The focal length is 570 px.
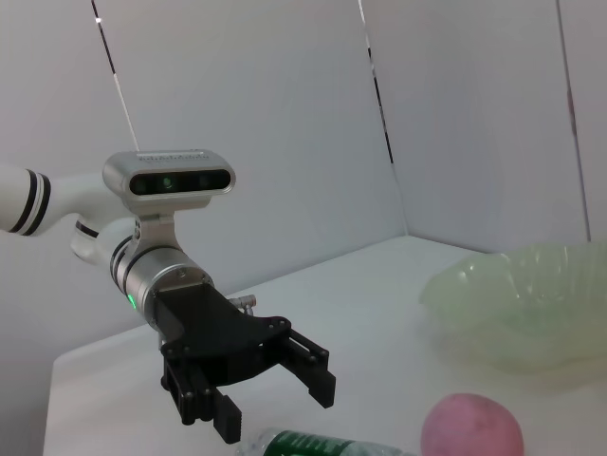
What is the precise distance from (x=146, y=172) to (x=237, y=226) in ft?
1.759

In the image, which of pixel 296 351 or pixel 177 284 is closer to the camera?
pixel 296 351

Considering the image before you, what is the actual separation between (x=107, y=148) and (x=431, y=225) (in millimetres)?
517

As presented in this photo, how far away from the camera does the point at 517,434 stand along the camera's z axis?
0.377m

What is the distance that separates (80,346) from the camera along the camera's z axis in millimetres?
867

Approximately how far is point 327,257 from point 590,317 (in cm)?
49.4

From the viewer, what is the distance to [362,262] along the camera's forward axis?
92.5cm

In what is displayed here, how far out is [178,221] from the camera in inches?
35.47

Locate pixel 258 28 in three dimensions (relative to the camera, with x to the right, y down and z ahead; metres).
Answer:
(-0.079, -0.309, 0.887)

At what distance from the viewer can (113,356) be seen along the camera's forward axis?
77.7 cm

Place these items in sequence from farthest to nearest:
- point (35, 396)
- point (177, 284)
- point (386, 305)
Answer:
1. point (35, 396)
2. point (386, 305)
3. point (177, 284)

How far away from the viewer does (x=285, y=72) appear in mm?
911

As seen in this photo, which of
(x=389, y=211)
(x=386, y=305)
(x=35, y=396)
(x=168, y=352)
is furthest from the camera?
(x=389, y=211)

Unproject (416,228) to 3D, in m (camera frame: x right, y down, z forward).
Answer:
(0.184, -0.001, 0.990)

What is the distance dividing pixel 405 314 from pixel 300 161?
0.362 meters

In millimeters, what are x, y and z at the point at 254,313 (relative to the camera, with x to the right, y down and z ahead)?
(-78, 119, 808)

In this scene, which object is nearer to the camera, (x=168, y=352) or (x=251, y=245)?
(x=168, y=352)

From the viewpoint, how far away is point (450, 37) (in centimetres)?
75.8

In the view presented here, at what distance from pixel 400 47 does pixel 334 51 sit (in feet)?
0.381

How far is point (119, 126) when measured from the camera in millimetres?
849

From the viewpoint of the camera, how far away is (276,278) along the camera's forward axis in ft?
3.111

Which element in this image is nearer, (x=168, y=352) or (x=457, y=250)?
(x=168, y=352)

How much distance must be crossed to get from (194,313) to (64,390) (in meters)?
0.407
